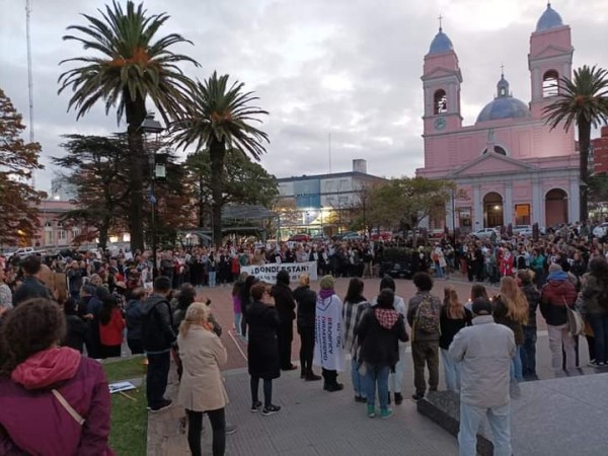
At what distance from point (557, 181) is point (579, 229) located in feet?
104

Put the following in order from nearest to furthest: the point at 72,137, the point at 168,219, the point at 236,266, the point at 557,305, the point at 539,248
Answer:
the point at 557,305
the point at 539,248
the point at 236,266
the point at 72,137
the point at 168,219

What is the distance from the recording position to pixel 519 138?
70.6 m

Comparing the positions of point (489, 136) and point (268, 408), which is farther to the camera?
point (489, 136)

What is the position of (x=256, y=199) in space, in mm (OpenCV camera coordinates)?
(-4719, -2892, 50031)

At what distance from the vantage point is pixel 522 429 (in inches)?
231

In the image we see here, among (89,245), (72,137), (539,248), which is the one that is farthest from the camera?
(89,245)

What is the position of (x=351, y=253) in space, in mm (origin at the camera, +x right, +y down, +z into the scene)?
(2417, 1325, 25625)

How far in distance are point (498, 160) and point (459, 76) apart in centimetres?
1524

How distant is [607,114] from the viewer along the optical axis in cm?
3816

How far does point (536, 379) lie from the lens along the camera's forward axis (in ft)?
26.6

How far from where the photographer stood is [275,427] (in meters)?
6.48

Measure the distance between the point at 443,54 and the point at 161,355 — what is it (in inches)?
2939

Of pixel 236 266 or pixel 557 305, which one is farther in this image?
pixel 236 266

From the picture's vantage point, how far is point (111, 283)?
14.6 meters

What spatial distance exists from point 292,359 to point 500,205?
6478 centimetres

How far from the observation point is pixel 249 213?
128 ft

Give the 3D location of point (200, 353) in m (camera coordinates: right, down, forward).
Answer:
(-1.09, 1.31, 5.23)

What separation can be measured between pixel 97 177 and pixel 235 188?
14.3 meters

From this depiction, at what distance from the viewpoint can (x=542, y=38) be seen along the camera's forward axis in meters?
68.6

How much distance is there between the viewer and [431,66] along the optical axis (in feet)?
241

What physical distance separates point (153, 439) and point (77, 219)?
35.7m

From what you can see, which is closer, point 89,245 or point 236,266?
point 236,266
